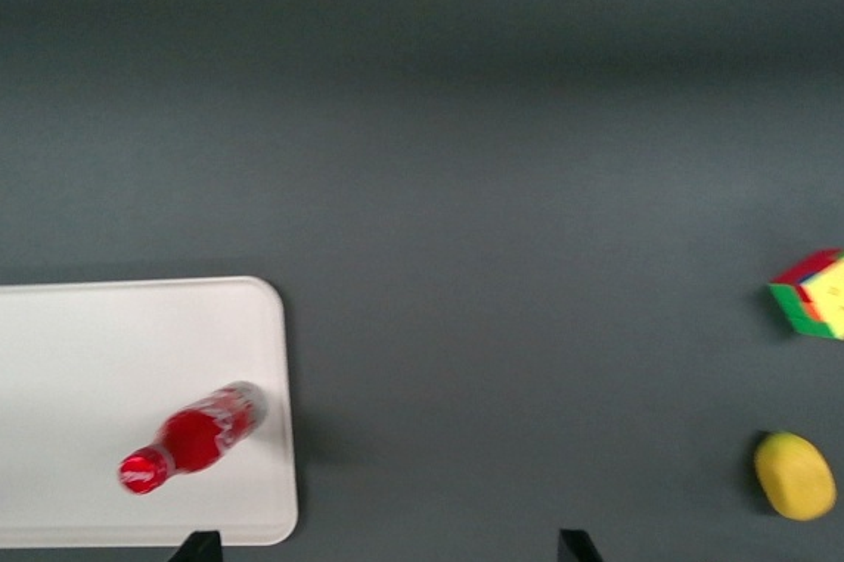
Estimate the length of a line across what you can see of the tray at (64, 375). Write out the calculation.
Actual span ~ 26.8 cm
Opposite edges: (115, 282), (119, 545)
Apparent span = sqrt((119 - 115)**2 + (545 - 282)**2) = 263 px
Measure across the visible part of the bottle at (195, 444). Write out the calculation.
Actual span ~ 4.6 cm
Opposite edges: (177, 413), (208, 465)
Apparent span = sqrt((208 - 177)**2 + (465 - 413)**2) = 61 px
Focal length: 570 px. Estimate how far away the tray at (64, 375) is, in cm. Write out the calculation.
Depth = focal length * actual span / apparent span = 570 * 26.8 / 263 = 58.1 cm
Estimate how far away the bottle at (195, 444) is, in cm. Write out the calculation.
Depth = focal length * actual span / apparent span = 570 * 4.6 / 61 = 43.0 cm
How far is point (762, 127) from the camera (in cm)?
50.3
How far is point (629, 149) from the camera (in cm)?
51.0
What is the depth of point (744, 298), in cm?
52.3
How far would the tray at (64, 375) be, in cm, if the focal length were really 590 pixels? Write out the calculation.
Depth = focal length * actual span / apparent span = 590 * 26.8 / 263 = 60.1 cm
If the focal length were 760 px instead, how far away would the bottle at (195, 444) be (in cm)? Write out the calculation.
Depth = focal length * actual span / apparent span = 760 * 4.6 / 61 = 57.3 cm
